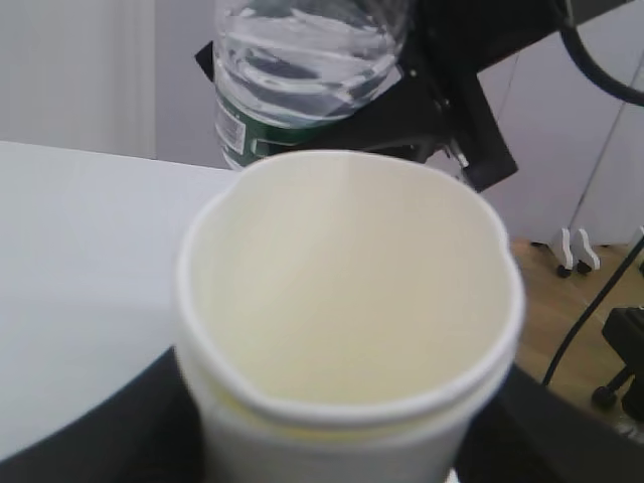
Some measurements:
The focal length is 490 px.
Question: Depth reading at the cup seen at (353,302), in cm?
Answer: around 14 centimetres

Question: What's the distance from my viewpoint to the wooden floor seen at (548,302), in cm?
Answer: around 191 centimetres

Question: Ranking the surface at (41,69) and the surface at (556,202) by distance from the camera, which comes out farther?
Answer: the surface at (556,202)

Question: how far is it the cup seen at (353,302) to the wooden floor seen at (548,302)
Report lengths in cm.
Answer: around 199 centimetres

Question: Looking at this photo, what's the depth of the surface at (116,121), in cm?
Answer: around 127 centimetres

Question: How far is the surface at (395,237) from me, looking through this camera, in cm?
Answer: around 13 centimetres

Question: camera to the surface at (634,282) distance pls
Report lengths in cm.
Answer: around 214 centimetres

Question: Judge whether the surface at (127,127) lies more than 300 centimetres away from the camera. Yes or no?
Answer: no

